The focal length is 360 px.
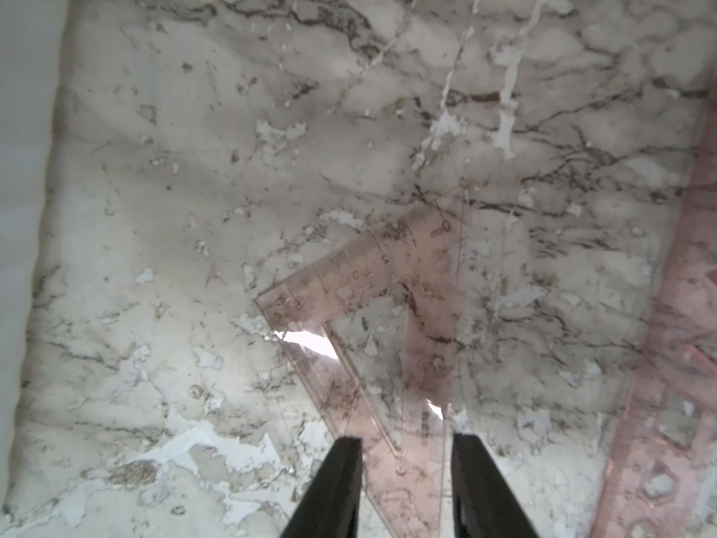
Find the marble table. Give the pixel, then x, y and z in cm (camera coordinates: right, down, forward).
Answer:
(215,105), at (-3.9, -4.3, 10.4)

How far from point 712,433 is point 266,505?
151 mm

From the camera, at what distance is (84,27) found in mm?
104

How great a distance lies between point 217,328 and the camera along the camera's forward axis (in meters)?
0.120

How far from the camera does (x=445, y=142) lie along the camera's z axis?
0.097 metres

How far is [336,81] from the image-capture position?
9.8 cm

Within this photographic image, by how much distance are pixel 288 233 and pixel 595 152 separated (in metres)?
0.091

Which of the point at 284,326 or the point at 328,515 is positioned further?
the point at 284,326

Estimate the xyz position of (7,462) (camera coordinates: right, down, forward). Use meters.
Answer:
(-0.117, 0.060, 0.137)

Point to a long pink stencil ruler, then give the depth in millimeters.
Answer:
(702, 327), 98 millimeters

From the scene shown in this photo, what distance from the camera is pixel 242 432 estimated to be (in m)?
0.127

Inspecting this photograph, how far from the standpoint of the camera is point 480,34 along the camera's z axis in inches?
3.55

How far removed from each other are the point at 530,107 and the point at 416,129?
0.032 metres

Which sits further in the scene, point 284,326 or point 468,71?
point 284,326

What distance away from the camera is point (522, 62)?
9.0cm

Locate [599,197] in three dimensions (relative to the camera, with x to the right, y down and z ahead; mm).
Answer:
(69, -19, 94)

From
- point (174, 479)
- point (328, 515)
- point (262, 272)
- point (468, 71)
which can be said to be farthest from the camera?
point (174, 479)

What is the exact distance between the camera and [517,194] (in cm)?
9.8

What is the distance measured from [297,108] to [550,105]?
70mm

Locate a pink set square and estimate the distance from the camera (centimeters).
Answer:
[382,294], 11.0 centimeters
